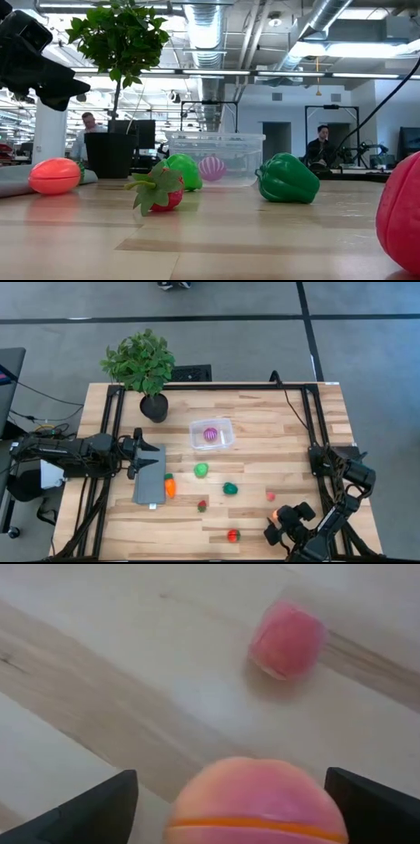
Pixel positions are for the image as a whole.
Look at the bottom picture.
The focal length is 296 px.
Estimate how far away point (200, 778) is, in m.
0.086
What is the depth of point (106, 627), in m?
0.145
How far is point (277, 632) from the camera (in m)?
0.121
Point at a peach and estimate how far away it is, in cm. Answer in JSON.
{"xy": [257, 823], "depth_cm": 7.2}
